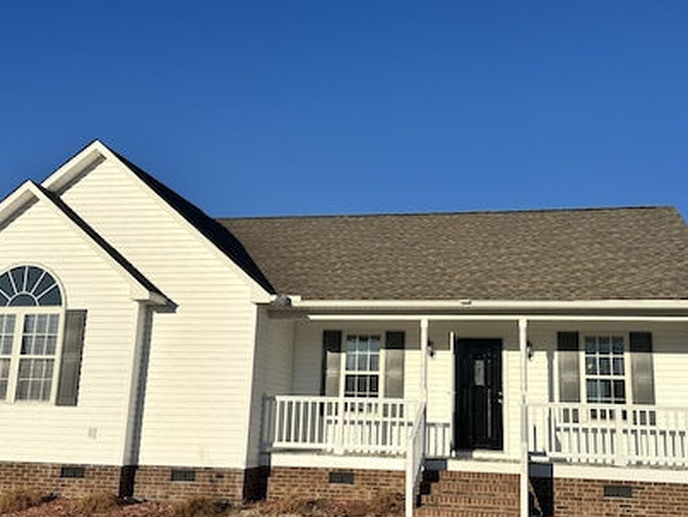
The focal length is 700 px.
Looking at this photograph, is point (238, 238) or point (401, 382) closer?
point (401, 382)

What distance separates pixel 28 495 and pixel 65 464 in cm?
74

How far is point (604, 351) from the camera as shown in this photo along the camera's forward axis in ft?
42.5

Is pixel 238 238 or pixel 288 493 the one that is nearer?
pixel 288 493

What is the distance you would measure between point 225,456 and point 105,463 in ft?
6.68

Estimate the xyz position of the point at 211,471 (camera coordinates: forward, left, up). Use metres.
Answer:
(12.03, 2.24, -3.64)

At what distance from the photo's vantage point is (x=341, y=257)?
15074mm

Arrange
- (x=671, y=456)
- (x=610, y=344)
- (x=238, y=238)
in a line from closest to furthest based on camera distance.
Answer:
1. (x=671, y=456)
2. (x=610, y=344)
3. (x=238, y=238)

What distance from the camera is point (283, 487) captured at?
40.3 ft

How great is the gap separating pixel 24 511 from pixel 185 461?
253cm

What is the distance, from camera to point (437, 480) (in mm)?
11480

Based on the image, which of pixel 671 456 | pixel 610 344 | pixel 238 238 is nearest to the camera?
pixel 671 456

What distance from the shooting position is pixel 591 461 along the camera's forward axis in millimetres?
11172

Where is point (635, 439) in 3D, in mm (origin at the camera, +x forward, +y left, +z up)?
(11416, -4920, -3048)

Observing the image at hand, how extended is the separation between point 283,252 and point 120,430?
17.2 ft

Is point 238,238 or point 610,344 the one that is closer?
point 610,344

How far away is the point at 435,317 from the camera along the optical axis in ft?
41.4

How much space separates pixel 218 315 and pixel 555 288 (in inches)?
240

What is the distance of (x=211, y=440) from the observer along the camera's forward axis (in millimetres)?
12197

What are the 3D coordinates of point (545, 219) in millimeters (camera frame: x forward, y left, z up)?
(16338, -4785, 908)

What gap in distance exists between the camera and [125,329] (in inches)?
499

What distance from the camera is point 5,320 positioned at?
13083 millimetres

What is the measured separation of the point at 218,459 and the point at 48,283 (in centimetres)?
448
